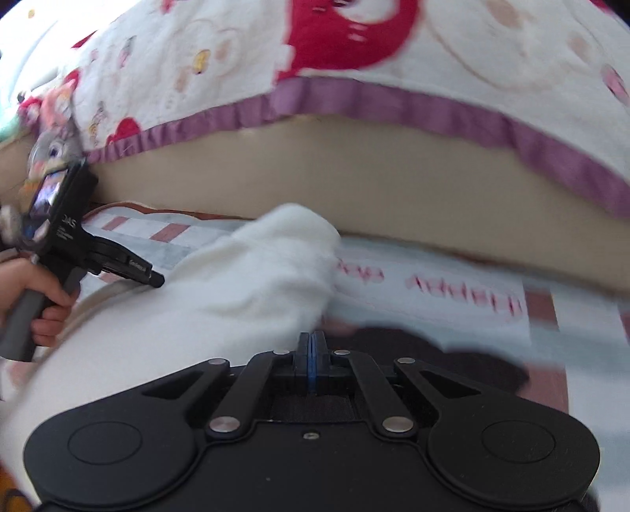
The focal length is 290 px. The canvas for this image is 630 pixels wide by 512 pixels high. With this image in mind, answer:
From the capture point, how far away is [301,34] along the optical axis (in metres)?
0.251

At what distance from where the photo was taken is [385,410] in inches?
2.39

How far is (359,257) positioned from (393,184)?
10.9cm

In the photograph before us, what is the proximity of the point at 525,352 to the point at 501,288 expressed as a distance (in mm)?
97

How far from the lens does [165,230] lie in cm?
49.9

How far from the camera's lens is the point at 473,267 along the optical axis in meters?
0.335

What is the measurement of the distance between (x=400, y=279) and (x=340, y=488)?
31.1cm

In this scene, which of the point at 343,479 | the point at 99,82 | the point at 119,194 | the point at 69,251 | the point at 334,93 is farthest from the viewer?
the point at 119,194

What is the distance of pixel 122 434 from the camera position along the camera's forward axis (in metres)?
0.045

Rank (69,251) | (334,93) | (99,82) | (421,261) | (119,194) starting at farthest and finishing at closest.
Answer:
(119,194)
(99,82)
(421,261)
(334,93)
(69,251)

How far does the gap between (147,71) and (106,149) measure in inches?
11.70

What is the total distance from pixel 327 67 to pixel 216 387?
32.2 cm

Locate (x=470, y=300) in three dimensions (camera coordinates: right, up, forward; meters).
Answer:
(0.176, -0.031, 0.288)

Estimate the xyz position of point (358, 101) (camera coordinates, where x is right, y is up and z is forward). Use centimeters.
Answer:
(5.1, 19.1, 28.0)

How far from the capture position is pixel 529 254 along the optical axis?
31.2cm

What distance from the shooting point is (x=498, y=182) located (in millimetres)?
287

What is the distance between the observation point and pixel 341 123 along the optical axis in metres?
0.343

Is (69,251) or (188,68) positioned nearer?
(69,251)

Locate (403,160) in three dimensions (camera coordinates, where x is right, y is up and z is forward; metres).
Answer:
(0.115, 0.142, 0.336)

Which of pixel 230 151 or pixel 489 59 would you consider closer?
pixel 489 59

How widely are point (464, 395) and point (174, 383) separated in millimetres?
84

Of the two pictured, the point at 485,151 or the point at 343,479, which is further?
the point at 485,151

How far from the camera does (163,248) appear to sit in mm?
438
